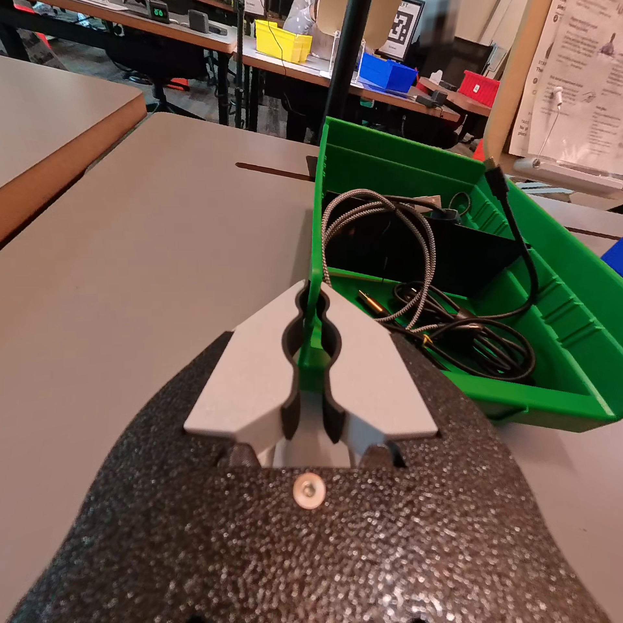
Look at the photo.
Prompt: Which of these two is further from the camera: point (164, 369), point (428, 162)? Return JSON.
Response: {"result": "point (428, 162)"}

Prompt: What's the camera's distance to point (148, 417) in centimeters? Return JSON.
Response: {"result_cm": 6.7}

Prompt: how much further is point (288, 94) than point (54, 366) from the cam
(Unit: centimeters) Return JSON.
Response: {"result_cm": 121.3}

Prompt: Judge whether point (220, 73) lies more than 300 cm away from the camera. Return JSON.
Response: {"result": false}

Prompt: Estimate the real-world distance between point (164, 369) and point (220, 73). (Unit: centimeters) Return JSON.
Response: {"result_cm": 192.3}

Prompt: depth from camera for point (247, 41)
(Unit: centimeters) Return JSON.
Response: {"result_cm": 148.5}

